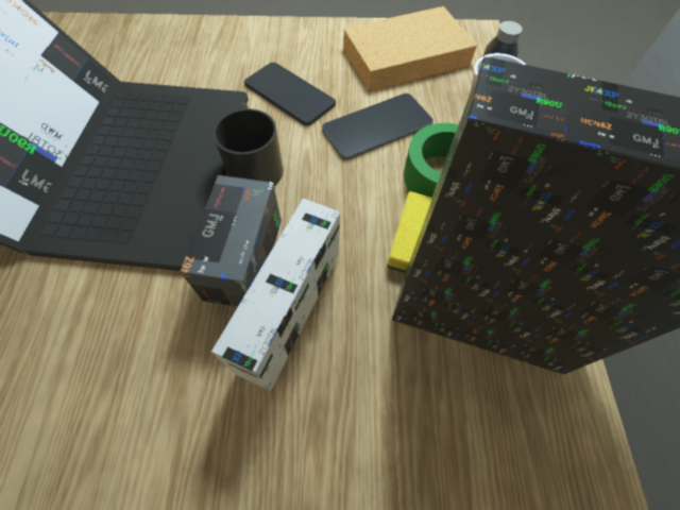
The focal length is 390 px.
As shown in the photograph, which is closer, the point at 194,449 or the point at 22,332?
the point at 194,449

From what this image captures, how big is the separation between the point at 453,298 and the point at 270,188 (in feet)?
0.753

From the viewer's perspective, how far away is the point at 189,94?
1.993 ft

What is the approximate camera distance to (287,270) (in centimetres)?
37.4

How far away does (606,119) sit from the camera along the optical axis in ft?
0.623

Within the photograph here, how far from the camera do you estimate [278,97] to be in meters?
0.612

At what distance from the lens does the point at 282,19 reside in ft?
2.370

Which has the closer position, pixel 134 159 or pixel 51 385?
pixel 51 385

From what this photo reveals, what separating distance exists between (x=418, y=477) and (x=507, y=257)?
23.7 centimetres

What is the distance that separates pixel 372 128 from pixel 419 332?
0.312 metres

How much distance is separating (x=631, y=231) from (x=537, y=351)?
210 millimetres

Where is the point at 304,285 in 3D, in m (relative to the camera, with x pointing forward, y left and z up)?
(0.379, 0.034, -0.029)

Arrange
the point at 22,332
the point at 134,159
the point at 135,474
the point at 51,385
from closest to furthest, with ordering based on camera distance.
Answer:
the point at 135,474, the point at 51,385, the point at 22,332, the point at 134,159

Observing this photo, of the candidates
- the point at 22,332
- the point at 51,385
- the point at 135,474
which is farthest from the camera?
the point at 22,332

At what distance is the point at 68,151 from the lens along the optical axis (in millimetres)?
536

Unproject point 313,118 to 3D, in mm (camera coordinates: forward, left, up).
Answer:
(591, 39, 206)

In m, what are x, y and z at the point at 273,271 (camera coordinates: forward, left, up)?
(0.374, 0.063, -0.016)

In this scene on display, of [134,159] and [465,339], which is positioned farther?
[134,159]

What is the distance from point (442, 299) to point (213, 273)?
0.223 m

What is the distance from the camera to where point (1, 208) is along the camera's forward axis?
18.11 inches

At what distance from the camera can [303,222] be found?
0.400 m

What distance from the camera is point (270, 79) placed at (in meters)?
0.632

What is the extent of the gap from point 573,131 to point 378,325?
302mm
